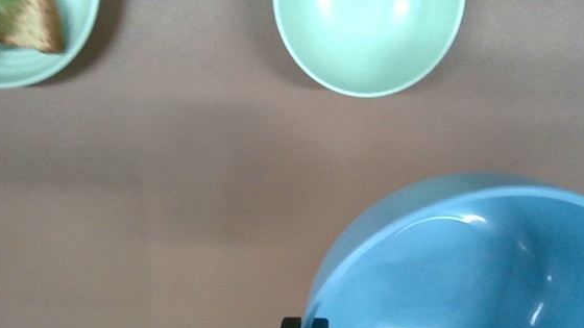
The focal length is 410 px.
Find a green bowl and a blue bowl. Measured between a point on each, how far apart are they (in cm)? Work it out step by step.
Green bowl: pixel (369, 17), depth ≈ 32.5 cm
Blue bowl: pixel (501, 289), depth ≈ 19.3 cm
Gap across the image ≈ 19.9 cm
Depth gap = 32.5 - 19.3 = 13.2 cm
Distance = sqrt(gap across the image^2 + depth gap^2) = sqrt(19.9^2 + 13.2^2) = 23.9 cm
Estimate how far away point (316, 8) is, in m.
0.317
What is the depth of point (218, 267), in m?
0.424
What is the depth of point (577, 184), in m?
0.404
